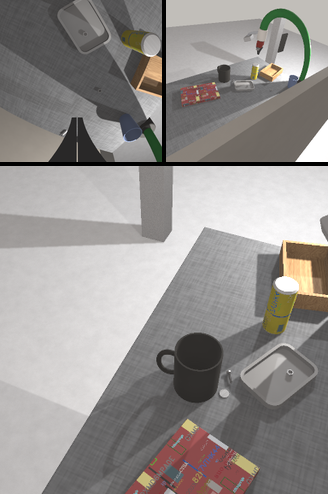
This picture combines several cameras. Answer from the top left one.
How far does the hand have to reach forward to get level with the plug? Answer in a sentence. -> For the fingertips to be even with the plug, the arm must advance 28.1 cm.
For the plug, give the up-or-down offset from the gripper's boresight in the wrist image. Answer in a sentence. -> In the gripper frame, the vertical correction needed to align with the plug is 33.1 cm down.
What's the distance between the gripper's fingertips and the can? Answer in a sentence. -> The separation between the fingertips and the can measures 22.2 cm.
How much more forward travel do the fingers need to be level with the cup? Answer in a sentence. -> Counting only the direction the gripper points, the cup is ahead of the jaw tips by 22.2 cm.
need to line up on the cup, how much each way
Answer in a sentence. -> Aiming the tool tip at the cup without moving forward requires 17.4 cm right and 24.3 cm down.
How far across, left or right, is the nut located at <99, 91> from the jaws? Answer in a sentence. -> The off-center distance of the nut located at <99, 91> from the gripper centerline is 7.4 cm right.
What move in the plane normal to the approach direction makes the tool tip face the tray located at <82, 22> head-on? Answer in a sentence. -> In the wrist camera view, aligning the jaws with the tray located at <82, 22> takes a move of 1.7 cm right and 7.1 cm up.
